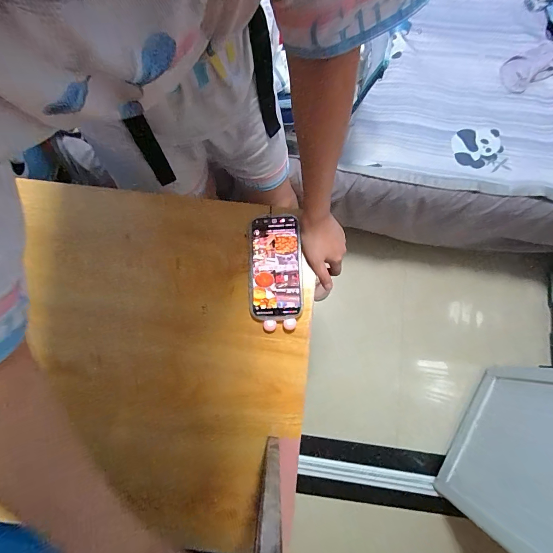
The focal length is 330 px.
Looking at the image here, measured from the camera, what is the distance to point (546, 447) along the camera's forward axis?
1009 mm

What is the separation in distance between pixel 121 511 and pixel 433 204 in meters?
0.976

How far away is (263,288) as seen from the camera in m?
0.506

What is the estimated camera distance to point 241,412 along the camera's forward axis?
48.6 centimetres

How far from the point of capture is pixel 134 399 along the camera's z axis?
0.496m

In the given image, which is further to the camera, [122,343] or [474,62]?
[474,62]

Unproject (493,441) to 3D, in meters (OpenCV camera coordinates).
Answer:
(0.760, 0.580, 1.145)

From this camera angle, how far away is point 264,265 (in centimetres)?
51.6

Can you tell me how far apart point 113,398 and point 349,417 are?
3.344 feet

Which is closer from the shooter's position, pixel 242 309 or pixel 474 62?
pixel 242 309

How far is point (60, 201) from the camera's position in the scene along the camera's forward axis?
1.755 ft

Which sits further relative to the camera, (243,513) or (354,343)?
(354,343)

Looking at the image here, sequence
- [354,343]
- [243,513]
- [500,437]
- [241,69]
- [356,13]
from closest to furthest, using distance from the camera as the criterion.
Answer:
[356,13]
[243,513]
[241,69]
[500,437]
[354,343]

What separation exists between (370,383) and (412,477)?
356mm

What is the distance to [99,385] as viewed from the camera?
0.490 m

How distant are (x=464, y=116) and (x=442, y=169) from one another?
0.275 meters

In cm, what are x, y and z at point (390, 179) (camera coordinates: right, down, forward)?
(32.9, -28.0, 94.2)

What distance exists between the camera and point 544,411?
1.050 meters

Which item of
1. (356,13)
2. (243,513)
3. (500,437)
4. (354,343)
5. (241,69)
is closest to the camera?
(356,13)

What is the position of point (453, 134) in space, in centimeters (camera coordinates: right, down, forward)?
(54.6, -43.8, 100.5)

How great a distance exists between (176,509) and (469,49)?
1.572m

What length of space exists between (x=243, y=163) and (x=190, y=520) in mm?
613

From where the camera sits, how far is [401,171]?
37.73 inches
